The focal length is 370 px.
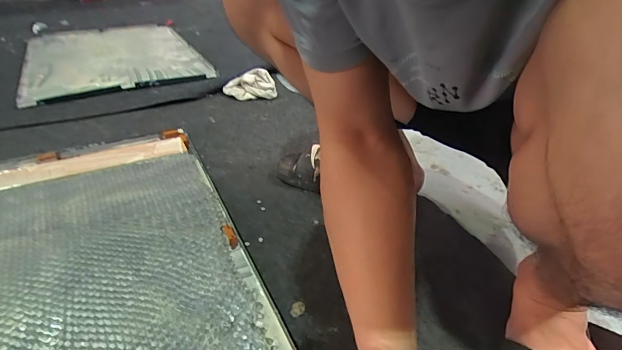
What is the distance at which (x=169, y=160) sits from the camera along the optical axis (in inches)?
30.21

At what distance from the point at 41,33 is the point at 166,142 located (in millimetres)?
1021

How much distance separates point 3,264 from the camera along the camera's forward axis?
53.2 cm

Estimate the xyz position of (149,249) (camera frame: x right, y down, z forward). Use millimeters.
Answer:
(-248, 115, 572)

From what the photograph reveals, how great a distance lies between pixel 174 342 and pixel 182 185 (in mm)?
321

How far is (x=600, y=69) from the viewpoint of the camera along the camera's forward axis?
13.8 centimetres

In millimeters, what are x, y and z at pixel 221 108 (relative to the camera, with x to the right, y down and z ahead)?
(-242, -180, 1008)

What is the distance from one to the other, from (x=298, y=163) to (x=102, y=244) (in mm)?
357

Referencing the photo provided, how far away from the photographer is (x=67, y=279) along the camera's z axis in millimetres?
521

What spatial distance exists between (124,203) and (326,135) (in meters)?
0.45

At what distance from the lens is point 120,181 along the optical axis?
0.69m

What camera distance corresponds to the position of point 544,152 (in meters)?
0.19

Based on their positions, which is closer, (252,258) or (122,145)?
(252,258)

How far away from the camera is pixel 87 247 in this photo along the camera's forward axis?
56.8 centimetres

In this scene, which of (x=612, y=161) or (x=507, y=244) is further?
(x=507, y=244)

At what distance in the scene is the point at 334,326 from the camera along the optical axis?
0.49 metres

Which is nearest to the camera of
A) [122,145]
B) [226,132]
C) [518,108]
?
[518,108]

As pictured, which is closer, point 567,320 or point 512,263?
point 567,320

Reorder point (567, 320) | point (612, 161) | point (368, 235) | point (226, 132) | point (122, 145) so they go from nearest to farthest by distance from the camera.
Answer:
1. point (612, 161)
2. point (368, 235)
3. point (567, 320)
4. point (122, 145)
5. point (226, 132)

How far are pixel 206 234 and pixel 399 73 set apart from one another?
42.5cm

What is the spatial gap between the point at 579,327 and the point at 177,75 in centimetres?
116.4

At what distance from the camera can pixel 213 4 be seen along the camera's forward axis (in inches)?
72.66

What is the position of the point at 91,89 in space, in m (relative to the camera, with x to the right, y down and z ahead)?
(-0.613, -0.239, 1.044)
